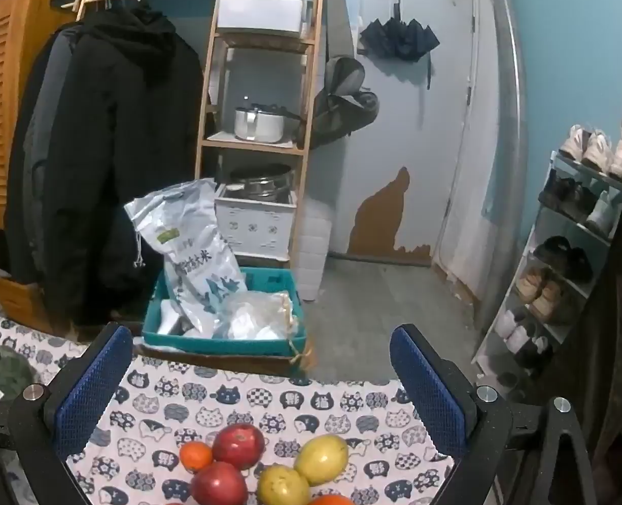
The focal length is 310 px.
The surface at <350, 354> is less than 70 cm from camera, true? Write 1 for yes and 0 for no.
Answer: 0
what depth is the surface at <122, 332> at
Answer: Around 8.8 cm.
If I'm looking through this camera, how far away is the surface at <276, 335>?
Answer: Roughly 66.0 cm.
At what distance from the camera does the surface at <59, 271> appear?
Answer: That's 56.6 cm.
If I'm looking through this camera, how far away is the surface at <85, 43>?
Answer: I'd say 45.9 cm.
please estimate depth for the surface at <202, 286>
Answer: Its depth is about 65.2 cm.
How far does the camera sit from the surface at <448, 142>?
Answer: It's 161.2 cm away.
